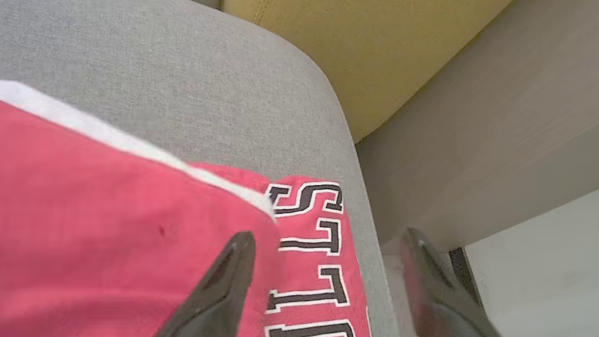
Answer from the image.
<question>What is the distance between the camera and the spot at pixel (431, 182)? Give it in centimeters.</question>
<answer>Close to 58.1 centimeters.</answer>
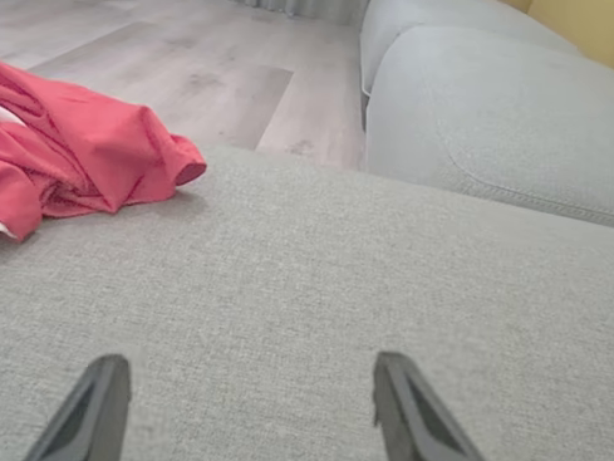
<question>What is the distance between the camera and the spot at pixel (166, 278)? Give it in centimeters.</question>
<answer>Close to 29.4 centimeters.</answer>
